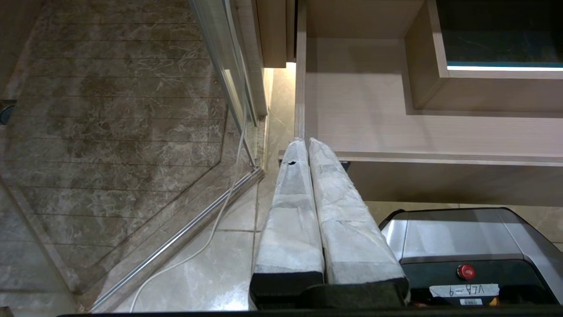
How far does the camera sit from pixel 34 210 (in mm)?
814

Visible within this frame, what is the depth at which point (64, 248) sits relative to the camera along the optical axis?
773 mm

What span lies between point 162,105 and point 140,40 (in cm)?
30.1

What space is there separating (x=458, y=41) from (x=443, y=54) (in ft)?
0.989

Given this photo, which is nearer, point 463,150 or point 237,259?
point 463,150

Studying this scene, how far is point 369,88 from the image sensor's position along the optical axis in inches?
26.03

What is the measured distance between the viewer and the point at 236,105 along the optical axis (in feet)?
1.781

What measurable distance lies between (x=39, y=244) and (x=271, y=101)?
2.535 ft

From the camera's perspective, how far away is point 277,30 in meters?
0.636

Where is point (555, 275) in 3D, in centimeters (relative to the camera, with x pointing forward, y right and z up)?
(52.9, 52.3, -20.5)

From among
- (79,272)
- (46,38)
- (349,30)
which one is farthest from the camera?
(46,38)

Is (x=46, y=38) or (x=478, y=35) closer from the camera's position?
(x=478, y=35)

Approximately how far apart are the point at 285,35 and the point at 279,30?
0.019 meters

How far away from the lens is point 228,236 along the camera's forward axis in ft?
2.634

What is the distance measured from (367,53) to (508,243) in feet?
1.648

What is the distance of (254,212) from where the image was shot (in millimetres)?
829

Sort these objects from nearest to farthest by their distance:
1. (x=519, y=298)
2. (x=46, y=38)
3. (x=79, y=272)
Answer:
1. (x=519, y=298)
2. (x=79, y=272)
3. (x=46, y=38)

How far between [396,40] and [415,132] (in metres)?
0.250

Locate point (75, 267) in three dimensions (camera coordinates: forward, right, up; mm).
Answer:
(757, -529, -268)

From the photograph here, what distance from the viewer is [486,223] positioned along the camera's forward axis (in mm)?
559

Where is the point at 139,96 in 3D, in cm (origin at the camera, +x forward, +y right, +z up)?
(95.5, -45.7, 22.8)

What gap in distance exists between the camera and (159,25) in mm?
1057

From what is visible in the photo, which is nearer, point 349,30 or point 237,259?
point 349,30
